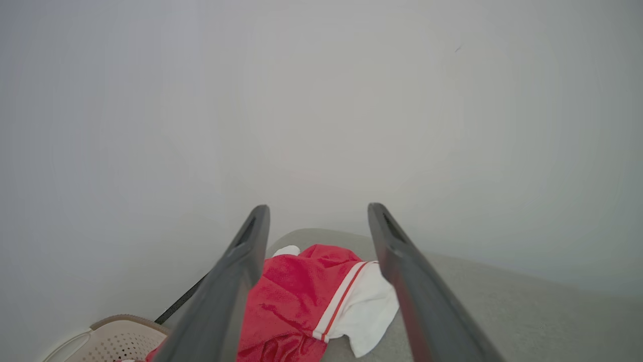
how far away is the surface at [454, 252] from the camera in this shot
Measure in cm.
54.6 cm.
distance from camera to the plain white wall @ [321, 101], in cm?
54.0 cm.
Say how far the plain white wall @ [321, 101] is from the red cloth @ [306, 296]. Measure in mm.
392 mm.
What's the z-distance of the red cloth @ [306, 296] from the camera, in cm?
29.8 cm.
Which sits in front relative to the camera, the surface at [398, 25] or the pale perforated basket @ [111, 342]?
The surface at [398, 25].
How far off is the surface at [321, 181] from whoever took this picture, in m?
0.616 m.
